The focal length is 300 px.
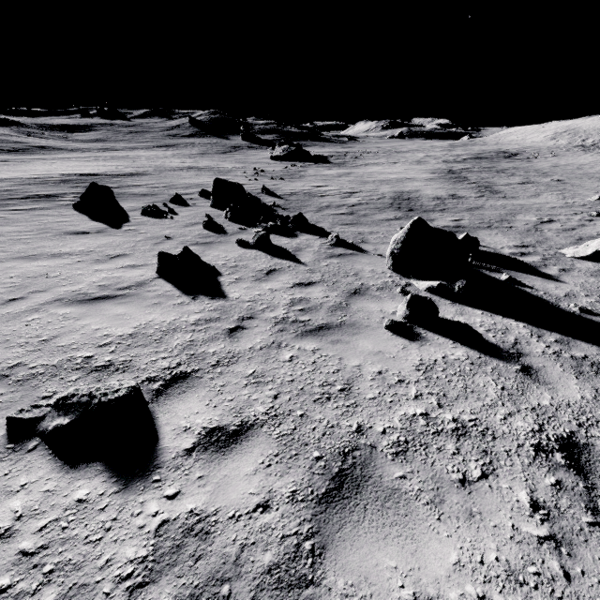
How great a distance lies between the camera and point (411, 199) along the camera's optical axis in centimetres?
1739

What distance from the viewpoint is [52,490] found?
2273 mm

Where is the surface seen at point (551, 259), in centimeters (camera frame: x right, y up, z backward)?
(724, 117, -863)

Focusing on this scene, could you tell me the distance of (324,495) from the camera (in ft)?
7.70

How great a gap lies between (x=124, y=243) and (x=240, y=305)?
5608 millimetres

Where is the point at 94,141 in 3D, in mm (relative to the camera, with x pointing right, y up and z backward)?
(-43643, 33701, -63625)

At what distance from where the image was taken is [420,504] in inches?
91.2

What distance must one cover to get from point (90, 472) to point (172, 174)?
27.0m

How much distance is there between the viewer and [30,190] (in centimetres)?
1733

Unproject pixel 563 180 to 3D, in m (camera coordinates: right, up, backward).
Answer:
(20.98, 9.50, -23.84)

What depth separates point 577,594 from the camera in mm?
1856

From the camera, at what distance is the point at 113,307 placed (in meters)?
5.13

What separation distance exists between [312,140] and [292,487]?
291ft

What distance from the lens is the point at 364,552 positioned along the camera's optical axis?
200 cm

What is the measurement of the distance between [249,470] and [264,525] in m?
0.46

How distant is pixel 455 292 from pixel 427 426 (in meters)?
3.82

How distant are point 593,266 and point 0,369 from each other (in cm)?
1249

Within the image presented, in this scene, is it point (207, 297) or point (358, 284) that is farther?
point (358, 284)

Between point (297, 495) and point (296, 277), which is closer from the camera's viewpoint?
point (297, 495)

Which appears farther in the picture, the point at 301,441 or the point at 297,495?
the point at 301,441

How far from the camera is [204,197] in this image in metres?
16.9

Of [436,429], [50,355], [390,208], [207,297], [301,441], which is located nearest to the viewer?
[301,441]

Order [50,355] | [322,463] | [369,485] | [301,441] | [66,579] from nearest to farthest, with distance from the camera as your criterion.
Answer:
[66,579], [369,485], [322,463], [301,441], [50,355]
